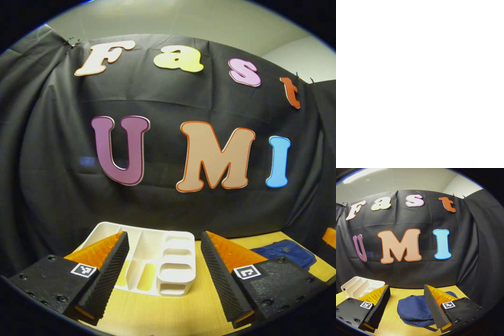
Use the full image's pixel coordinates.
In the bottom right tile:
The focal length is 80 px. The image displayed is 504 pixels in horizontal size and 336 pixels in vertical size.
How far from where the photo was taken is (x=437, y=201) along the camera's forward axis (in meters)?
0.619

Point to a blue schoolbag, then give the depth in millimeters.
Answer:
[413,310], 271 millimeters

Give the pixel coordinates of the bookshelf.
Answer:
(361, 284)

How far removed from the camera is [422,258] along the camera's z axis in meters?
0.618

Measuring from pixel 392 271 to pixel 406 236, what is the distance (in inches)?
14.00

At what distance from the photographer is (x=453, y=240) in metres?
0.638

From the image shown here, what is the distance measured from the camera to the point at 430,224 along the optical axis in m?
0.614

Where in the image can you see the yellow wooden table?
[393, 322]

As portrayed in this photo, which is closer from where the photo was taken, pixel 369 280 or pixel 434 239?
pixel 369 280

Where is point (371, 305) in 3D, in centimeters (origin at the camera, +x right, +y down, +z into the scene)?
(-5.4, 7.2, 5.1)

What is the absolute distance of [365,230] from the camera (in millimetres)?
551

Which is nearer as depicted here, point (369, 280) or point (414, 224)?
point (369, 280)

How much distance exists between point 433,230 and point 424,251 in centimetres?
22.8

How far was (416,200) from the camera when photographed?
0.594m

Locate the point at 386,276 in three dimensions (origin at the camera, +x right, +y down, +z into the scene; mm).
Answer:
(-295, 257, 596)

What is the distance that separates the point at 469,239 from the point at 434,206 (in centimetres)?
51.9

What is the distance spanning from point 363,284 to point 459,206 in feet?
4.227

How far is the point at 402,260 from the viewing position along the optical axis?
601 millimetres

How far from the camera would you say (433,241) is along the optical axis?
0.625 metres

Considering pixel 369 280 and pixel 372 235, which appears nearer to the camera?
pixel 369 280
